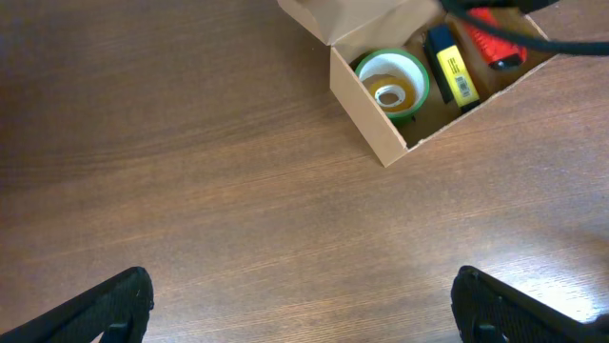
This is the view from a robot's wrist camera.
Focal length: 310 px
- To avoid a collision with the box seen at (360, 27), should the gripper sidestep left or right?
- left
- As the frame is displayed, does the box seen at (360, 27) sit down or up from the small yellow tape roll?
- up
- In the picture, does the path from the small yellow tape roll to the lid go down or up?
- up
